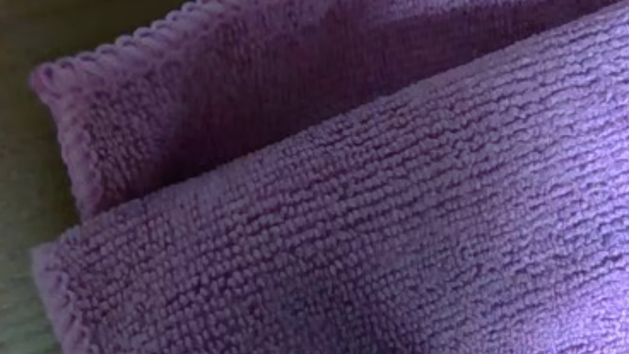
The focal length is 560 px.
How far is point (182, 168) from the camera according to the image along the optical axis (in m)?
0.091

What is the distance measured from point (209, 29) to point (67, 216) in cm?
4.2

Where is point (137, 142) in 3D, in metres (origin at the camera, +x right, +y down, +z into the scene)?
(-0.026, -0.005, 0.089)

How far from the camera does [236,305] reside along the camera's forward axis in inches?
3.15

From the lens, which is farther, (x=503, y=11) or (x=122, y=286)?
(x=503, y=11)

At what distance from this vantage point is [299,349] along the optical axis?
0.266 feet

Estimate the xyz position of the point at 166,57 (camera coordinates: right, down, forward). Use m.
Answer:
(-0.022, -0.018, 0.089)

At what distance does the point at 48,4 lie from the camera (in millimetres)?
101

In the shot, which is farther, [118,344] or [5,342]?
[5,342]

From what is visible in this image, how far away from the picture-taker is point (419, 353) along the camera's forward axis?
8.3 centimetres

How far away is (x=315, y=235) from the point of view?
81mm

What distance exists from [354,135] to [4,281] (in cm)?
6.7

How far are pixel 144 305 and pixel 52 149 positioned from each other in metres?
0.039

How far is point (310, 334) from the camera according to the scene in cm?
8.1

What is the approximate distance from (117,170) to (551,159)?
0.067m

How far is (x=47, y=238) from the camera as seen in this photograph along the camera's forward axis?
0.339ft

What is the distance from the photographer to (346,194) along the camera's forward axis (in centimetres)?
8.2

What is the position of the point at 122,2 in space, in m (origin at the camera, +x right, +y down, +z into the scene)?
(-0.032, -0.030, 0.103)

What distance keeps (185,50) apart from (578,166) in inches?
2.54

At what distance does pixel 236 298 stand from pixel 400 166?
0.031m
